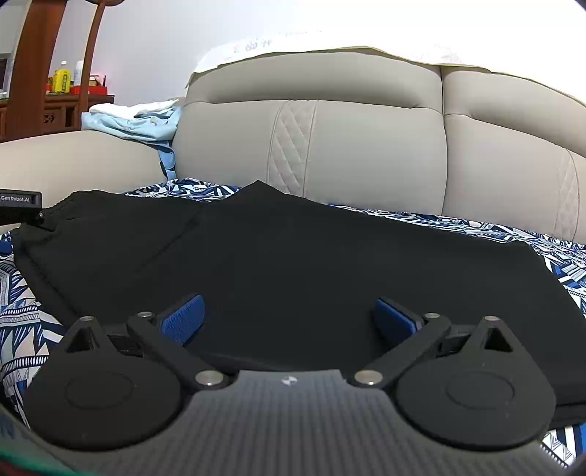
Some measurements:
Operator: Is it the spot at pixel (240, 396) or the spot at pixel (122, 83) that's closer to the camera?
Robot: spot at pixel (240, 396)
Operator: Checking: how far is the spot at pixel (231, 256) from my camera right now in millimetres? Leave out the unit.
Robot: 193
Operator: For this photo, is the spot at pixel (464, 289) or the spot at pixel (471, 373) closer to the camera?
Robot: spot at pixel (471, 373)
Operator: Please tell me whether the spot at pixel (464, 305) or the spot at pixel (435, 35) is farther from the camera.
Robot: spot at pixel (435, 35)
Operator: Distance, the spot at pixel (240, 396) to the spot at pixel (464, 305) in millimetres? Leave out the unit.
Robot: 157
